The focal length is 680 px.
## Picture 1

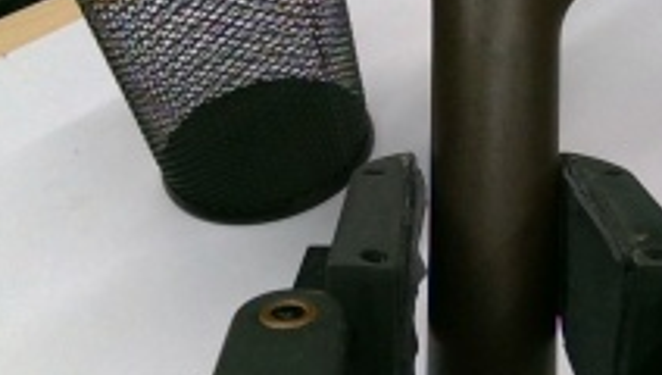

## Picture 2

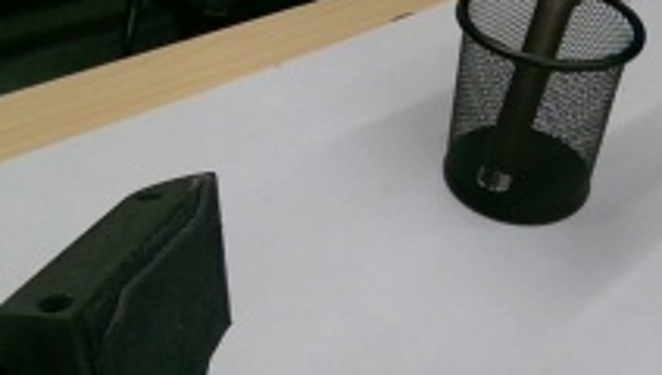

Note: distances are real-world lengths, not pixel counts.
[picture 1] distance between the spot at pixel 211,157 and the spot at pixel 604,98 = 153 mm.
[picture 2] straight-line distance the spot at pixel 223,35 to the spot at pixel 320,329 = 309 mm.
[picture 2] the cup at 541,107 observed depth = 301 mm.
